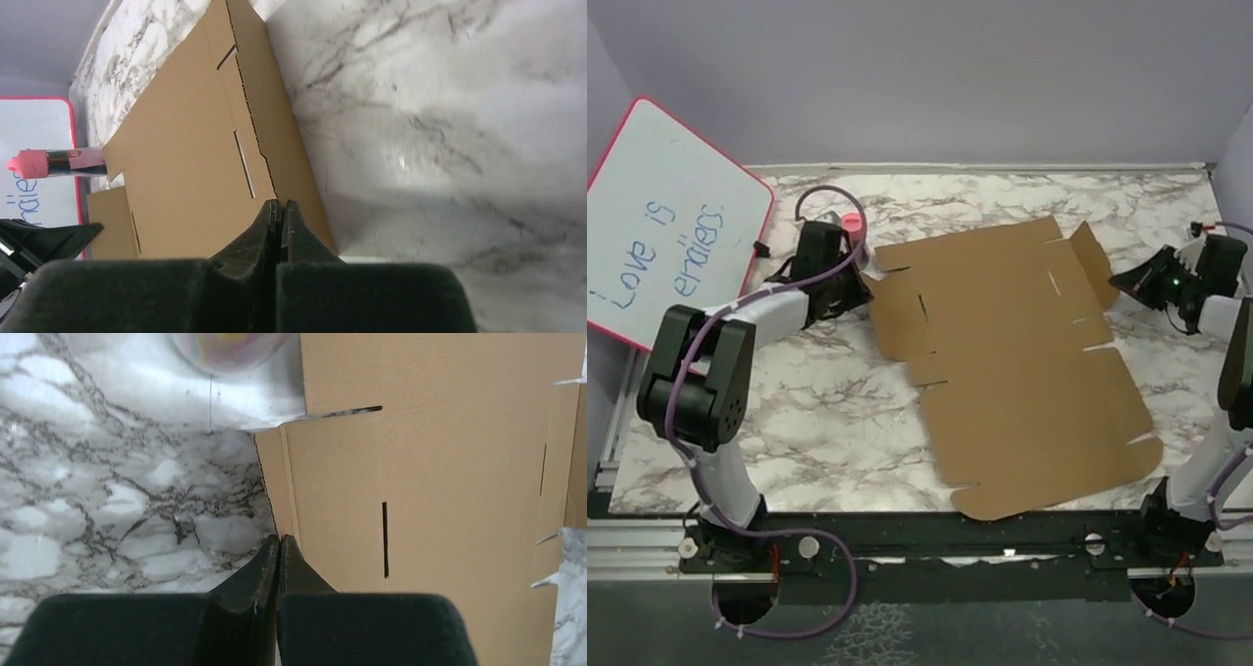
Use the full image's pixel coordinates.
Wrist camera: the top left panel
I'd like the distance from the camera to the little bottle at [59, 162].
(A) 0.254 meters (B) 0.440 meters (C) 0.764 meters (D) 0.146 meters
B
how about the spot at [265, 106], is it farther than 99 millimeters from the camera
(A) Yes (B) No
A
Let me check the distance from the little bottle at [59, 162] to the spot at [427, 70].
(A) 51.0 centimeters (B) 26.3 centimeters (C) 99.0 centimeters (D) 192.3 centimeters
A
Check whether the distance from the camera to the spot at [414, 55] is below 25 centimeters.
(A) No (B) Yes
B
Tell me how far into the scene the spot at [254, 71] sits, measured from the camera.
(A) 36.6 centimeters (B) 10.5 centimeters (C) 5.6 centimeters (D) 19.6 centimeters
D
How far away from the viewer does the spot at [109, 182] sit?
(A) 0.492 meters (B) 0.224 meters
A
